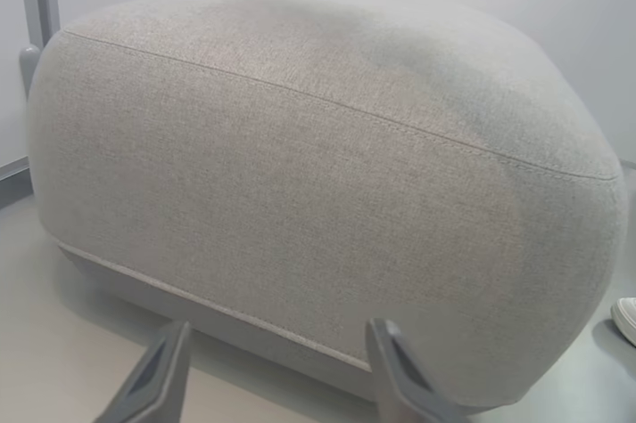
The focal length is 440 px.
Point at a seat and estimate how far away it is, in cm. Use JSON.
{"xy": [321, 176], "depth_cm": 32.2}
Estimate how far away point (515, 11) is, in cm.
110.2
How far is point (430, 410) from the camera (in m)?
0.069
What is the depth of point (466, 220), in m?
0.302
